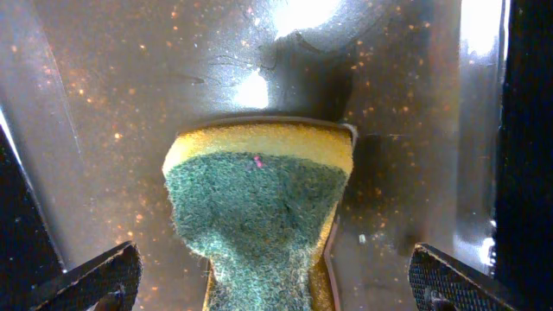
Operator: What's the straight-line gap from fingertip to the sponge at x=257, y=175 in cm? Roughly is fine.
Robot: Distance from the claw tips to the sponge at x=257, y=175 is estimated at 3 centimetres.
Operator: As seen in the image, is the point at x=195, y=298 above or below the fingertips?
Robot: In the image, the point at x=195, y=298 is below the fingertips.
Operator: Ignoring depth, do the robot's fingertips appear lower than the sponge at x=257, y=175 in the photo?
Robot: Yes.
